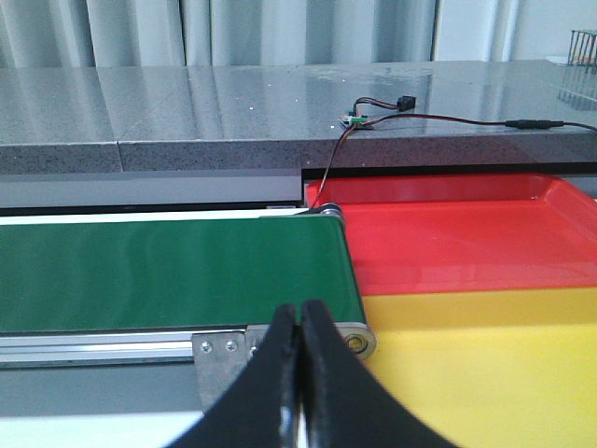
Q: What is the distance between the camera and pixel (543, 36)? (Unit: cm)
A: 105.8 cm
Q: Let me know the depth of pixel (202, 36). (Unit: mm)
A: 1032 mm
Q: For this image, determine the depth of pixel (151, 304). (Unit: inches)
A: 12.2 in
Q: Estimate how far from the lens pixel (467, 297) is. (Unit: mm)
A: 376 mm
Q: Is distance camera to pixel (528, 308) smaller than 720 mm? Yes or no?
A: yes
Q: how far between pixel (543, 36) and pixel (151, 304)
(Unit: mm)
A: 1102 mm
